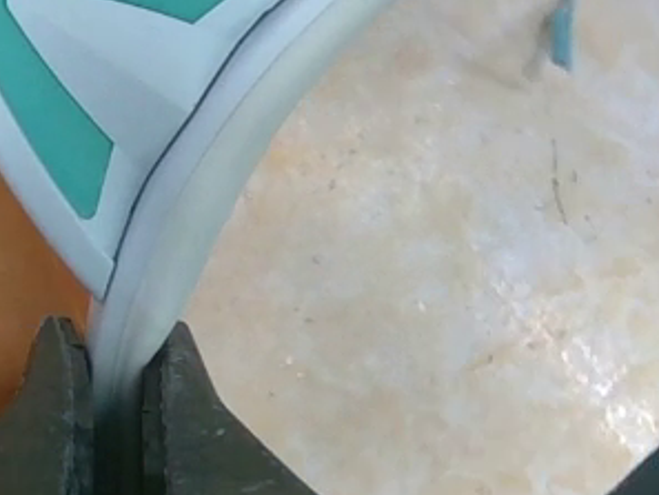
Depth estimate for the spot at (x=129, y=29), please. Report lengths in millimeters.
The spot at (x=129, y=29) sits about 112 millimeters away.

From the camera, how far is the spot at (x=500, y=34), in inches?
Approximately 15.2 inches.

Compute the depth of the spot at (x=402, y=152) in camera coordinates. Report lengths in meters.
It's roughly 0.374 meters from the lens.

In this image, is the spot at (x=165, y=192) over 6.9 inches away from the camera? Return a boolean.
False

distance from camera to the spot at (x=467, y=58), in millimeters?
About 382 millimeters.

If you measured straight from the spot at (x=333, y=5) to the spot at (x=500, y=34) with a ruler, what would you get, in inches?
Just about 11.2 inches.

